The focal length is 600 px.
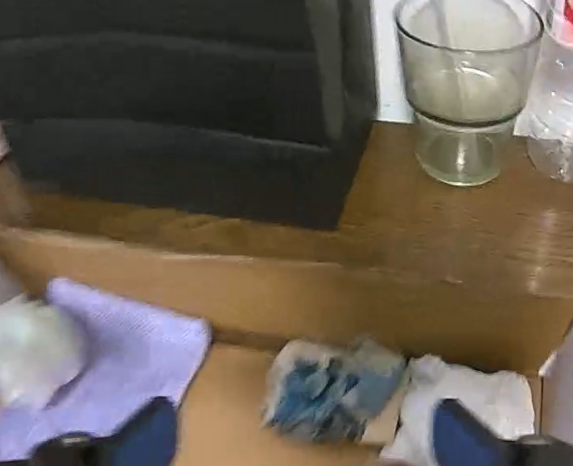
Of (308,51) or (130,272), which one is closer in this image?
(308,51)

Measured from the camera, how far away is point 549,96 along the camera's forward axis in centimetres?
33.7

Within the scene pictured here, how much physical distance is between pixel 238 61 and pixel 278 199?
9.5cm

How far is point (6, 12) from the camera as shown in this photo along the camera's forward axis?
1.064 ft

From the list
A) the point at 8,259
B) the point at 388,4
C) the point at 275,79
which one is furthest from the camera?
the point at 388,4

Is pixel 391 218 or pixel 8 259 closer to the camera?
pixel 8 259

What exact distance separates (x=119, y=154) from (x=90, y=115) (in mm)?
33

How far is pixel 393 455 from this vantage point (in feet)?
0.833

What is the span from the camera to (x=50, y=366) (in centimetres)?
27.7

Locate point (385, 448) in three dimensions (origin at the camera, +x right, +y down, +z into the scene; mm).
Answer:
(45, 98, 258)

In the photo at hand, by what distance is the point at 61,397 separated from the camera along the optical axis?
0.296 meters

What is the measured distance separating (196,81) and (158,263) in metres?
0.104

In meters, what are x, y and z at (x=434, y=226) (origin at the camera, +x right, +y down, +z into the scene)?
(0.091, -0.004, 0.359)

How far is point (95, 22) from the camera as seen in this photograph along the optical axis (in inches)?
12.28

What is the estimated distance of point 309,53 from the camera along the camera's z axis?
0.277 meters

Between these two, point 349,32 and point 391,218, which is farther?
point 391,218

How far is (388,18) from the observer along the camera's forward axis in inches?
14.57

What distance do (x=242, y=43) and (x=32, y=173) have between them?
0.225 m

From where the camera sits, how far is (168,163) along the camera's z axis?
37.5cm

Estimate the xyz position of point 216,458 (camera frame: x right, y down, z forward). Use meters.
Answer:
(-0.034, 0.108, 0.274)

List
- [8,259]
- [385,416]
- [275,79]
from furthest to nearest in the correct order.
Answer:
[8,259], [275,79], [385,416]

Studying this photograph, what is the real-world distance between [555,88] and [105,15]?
0.265m

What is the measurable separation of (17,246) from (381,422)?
217 mm
